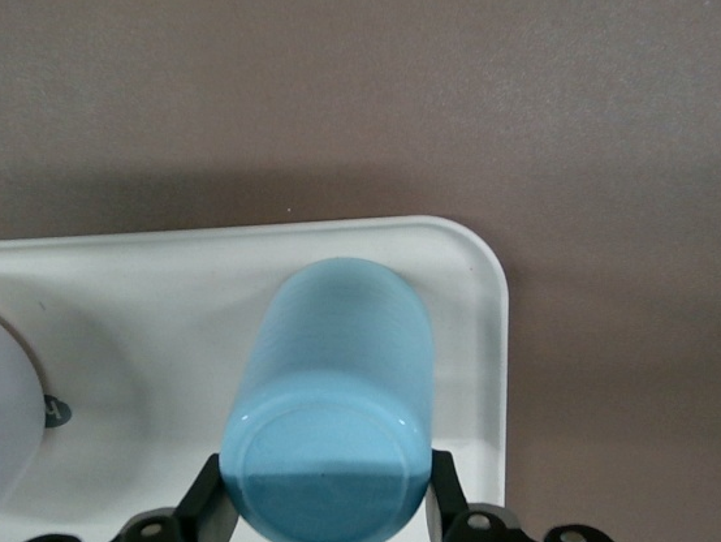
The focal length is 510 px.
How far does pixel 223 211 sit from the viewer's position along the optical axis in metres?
0.20

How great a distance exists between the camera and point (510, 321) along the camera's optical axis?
20.7 cm

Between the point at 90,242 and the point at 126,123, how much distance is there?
50 millimetres

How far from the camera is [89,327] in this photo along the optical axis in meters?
0.21

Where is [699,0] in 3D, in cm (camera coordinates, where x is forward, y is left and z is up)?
(17.7, -11.8, 9.4)

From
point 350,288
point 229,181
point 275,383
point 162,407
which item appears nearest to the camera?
point 275,383

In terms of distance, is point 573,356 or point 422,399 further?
point 573,356

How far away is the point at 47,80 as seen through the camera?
18.9 centimetres

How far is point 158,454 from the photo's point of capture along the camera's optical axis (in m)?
0.23

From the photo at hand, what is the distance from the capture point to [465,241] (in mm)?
197

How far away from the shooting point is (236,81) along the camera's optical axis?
0.615ft

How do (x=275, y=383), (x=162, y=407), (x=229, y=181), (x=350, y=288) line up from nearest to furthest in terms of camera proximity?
(x=275, y=383), (x=350, y=288), (x=229, y=181), (x=162, y=407)

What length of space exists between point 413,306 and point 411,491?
7.3 centimetres

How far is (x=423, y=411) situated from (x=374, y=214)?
8.5cm

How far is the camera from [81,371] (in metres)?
0.22

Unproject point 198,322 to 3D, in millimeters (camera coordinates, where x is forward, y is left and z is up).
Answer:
(209, 67, -21)

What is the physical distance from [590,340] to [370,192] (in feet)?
0.36

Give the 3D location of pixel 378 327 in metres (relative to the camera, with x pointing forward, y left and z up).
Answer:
(0.155, -0.005, -0.017)

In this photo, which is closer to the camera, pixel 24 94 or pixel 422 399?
pixel 422 399

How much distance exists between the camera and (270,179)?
196 mm

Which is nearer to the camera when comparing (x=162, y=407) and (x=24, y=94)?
(x=24, y=94)

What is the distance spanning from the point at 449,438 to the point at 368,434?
0.10 metres

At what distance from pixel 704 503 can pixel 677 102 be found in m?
0.18
